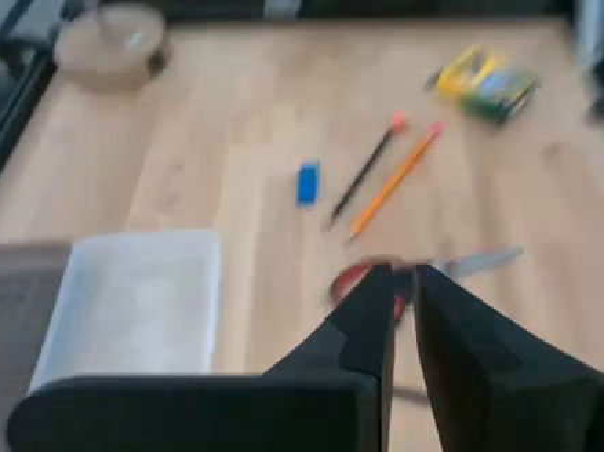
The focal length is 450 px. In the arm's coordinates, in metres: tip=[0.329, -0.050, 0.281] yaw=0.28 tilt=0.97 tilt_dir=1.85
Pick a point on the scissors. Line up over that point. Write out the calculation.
Scissors: at (461, 266)
Where the gripper would land: (376, 451)
Gap right in the image ≈ 0.085 m
Gap up in the image ≈ 0.161 m
Image right, in the arm's axes = (cos(yaw), sin(yaw)) = (cos(0.28), sin(0.28)) = (0.961, 0.276)
Image up, in the arm's axes = (-sin(yaw), cos(yaw)) = (-0.276, 0.961)
Move = gap right × image right + gap up × image up = 0.085 × (0.961, 0.276) + 0.161 × (-0.276, 0.961) = (0.037, 0.178) m
Target = tip + move = (0.329, -0.050) + (0.037, 0.178) = (0.366, 0.128) m
Distance to move = √(0.037² + 0.178²) = 0.182 m
Already lined up (within 0.02 m)? 0.182 ≥ 0.02, so no
